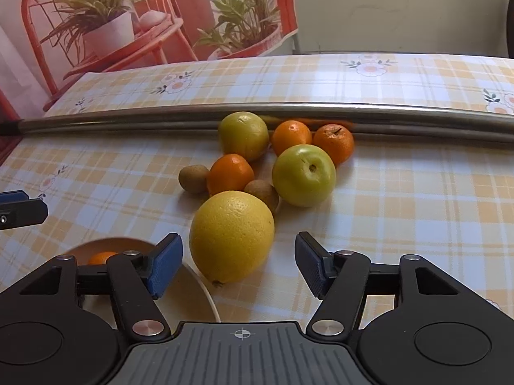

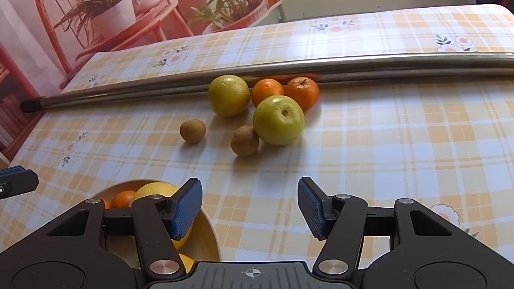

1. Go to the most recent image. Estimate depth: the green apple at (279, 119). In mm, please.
The camera is 253 millimeters from the green apple at (279, 119).
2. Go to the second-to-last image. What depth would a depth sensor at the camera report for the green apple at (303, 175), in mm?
Looks like 210 millimeters.
